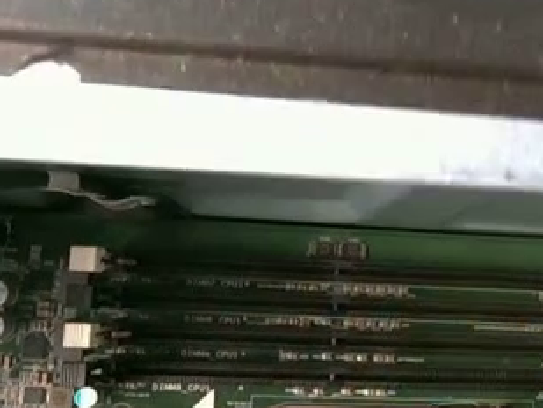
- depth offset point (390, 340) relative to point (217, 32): 14.5 centimeters
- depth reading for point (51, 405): 20.8 centimeters
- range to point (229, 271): 21.2 centimeters
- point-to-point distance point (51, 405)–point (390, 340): 9.9 centimeters
